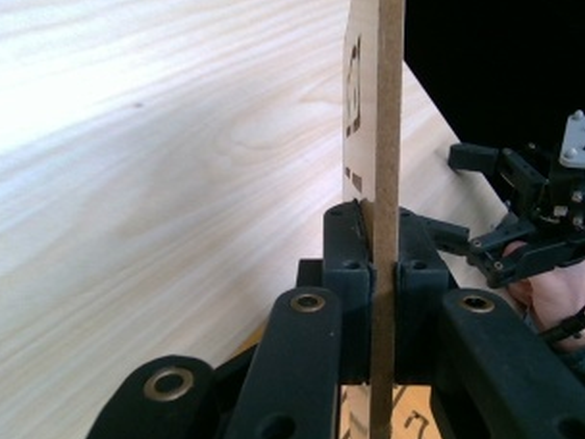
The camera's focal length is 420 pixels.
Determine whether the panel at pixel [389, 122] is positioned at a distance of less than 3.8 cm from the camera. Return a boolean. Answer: False
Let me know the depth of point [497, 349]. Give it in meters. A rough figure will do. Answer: 0.06 m
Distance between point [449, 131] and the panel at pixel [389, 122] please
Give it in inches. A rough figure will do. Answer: 14 in
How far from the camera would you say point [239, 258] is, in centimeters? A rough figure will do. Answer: 24 cm
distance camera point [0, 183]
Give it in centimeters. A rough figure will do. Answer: 20 cm
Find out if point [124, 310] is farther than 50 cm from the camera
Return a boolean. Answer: False
